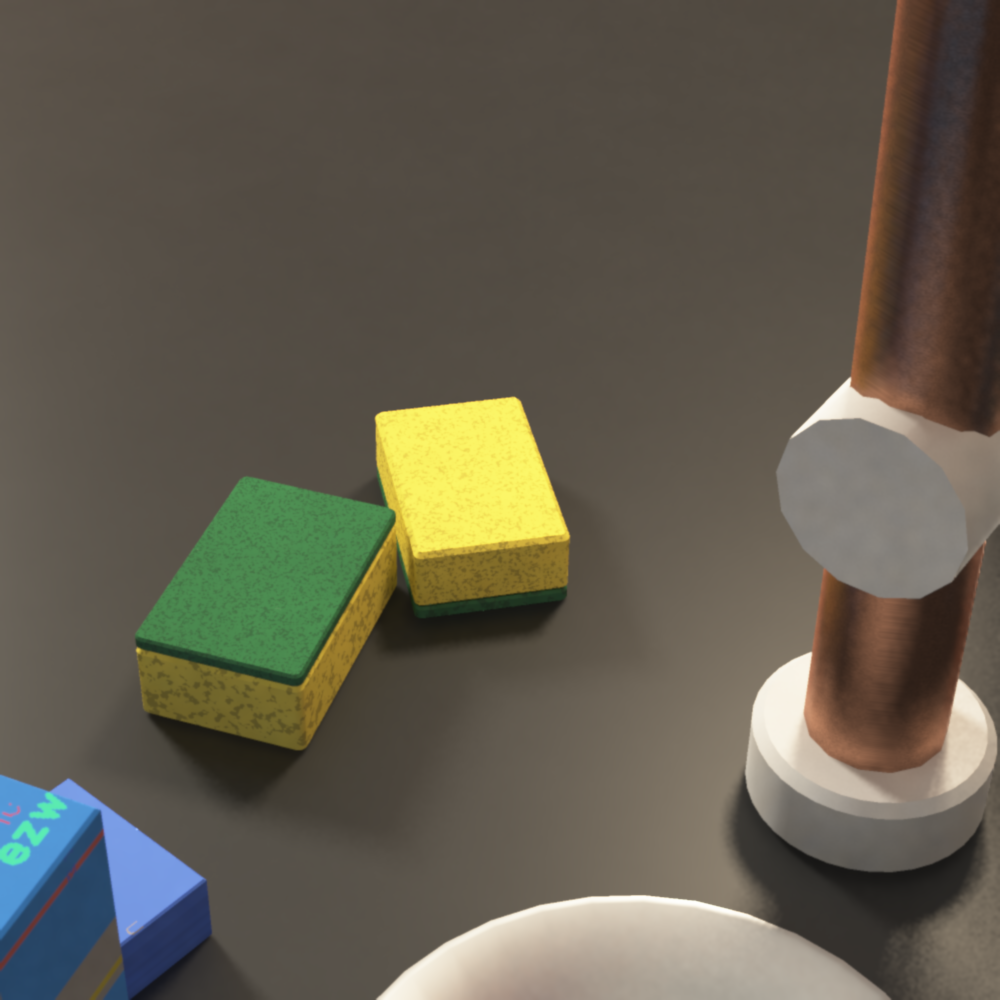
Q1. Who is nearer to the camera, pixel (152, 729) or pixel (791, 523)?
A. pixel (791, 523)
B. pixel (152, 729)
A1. A

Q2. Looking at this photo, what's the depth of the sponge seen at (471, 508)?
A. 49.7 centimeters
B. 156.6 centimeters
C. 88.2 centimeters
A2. C

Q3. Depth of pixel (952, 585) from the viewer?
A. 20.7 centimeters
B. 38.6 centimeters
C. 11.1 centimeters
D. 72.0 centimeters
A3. D

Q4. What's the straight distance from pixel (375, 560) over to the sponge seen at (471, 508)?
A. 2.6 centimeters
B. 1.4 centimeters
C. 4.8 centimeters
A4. C

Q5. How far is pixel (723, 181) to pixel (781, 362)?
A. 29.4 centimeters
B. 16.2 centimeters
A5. B

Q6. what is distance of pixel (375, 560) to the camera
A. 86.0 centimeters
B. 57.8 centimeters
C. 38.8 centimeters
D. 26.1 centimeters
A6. A

